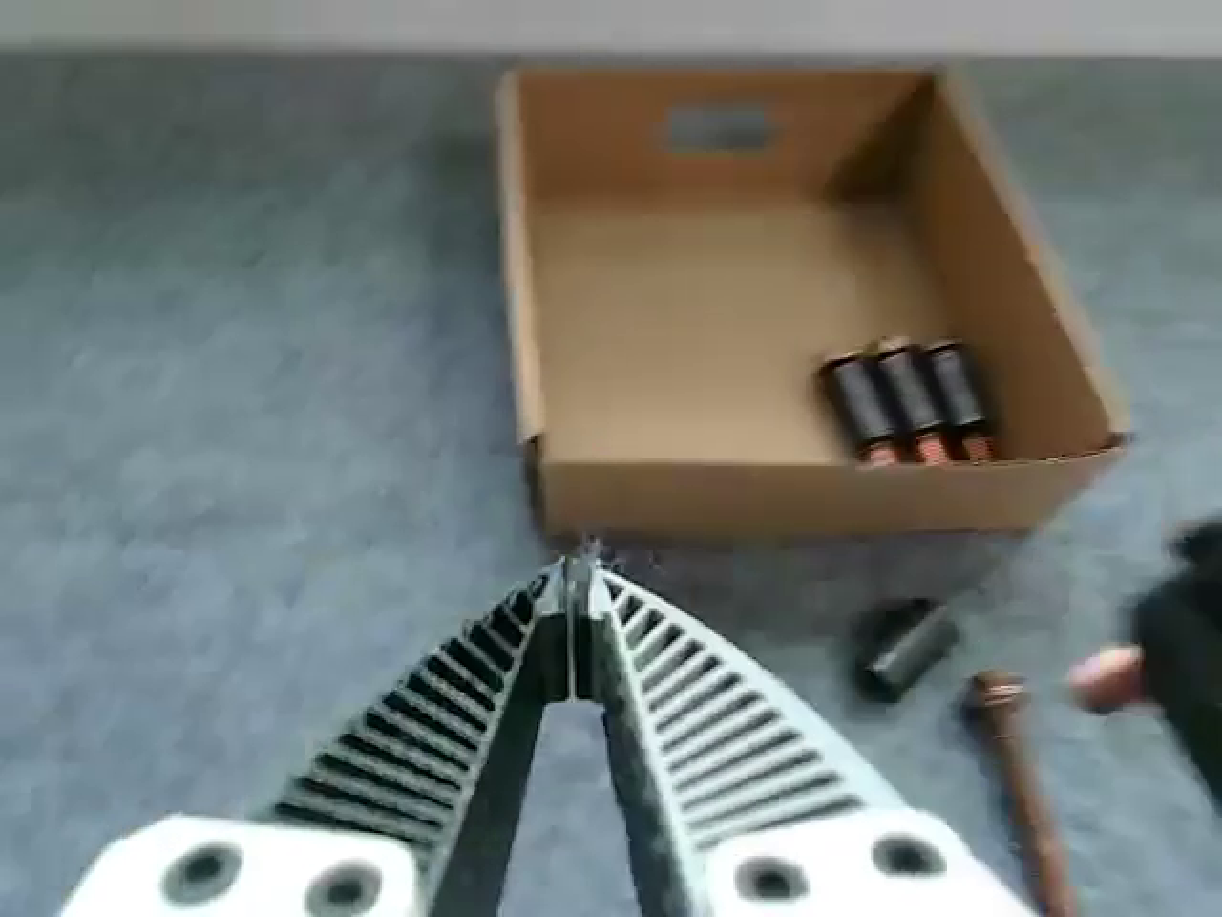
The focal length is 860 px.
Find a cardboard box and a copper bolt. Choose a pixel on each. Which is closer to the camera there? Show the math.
Cardboard box: at (722, 228), depth ~ 37.7 cm
Copper bolt: at (995, 692), depth ~ 26.4 cm
Compare the depths: 26.4 < 37.7
Answer: copper bolt
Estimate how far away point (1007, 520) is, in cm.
29.5
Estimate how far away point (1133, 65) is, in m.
0.42
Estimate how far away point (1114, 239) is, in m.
0.36
